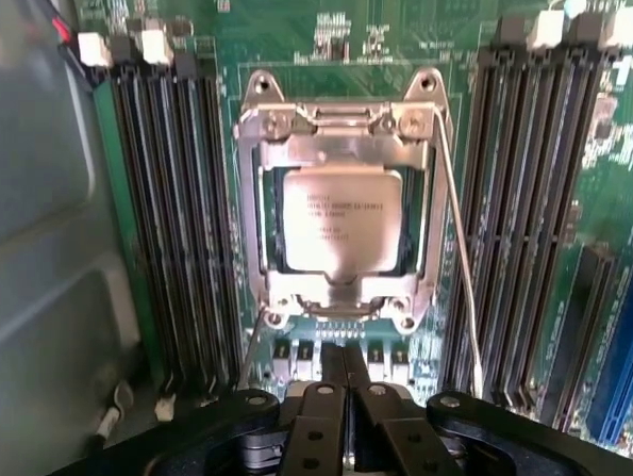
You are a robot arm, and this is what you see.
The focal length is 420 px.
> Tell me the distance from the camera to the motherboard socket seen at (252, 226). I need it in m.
0.165
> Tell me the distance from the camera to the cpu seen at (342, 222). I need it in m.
0.155
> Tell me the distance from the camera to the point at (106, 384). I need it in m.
0.175
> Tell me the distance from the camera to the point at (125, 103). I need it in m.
0.148
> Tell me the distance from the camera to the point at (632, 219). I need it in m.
0.156
